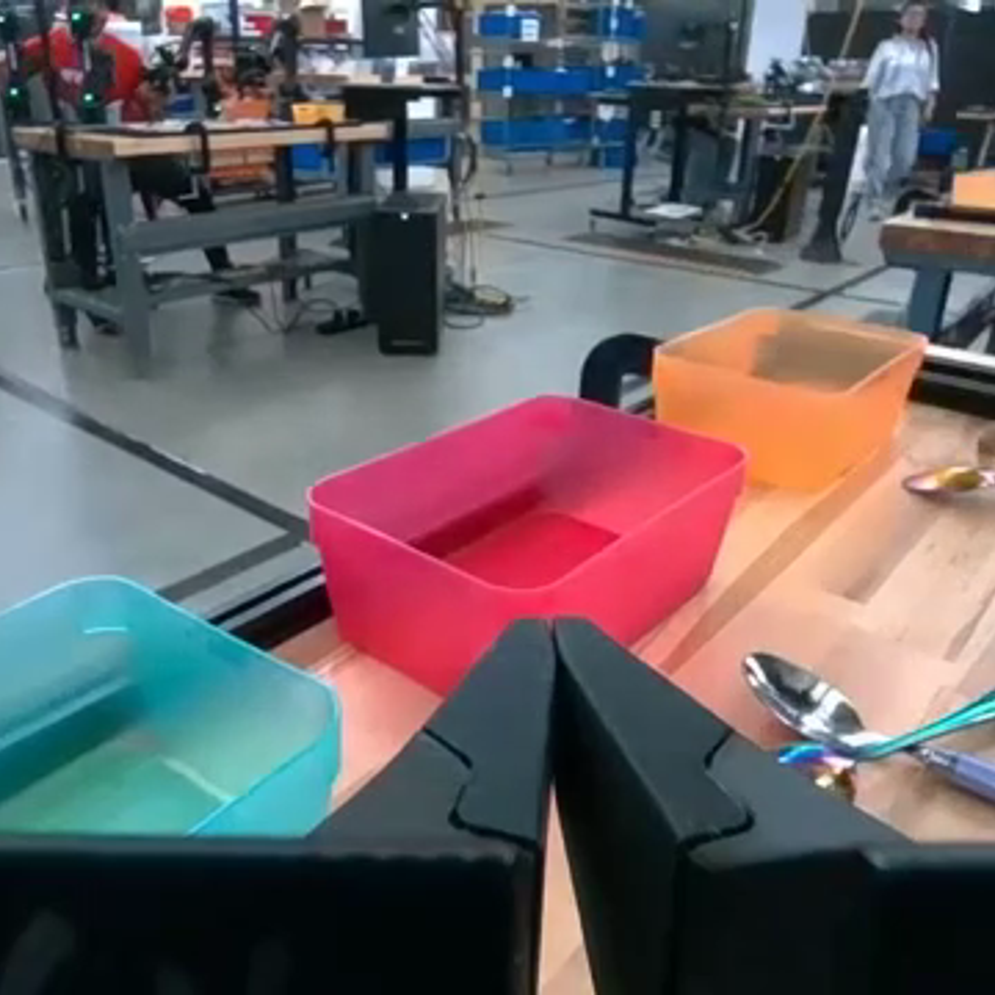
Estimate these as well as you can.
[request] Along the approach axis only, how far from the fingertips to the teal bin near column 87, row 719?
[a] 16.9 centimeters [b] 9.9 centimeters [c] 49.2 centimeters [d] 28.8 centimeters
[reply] a
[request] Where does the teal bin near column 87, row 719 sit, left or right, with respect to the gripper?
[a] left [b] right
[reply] a
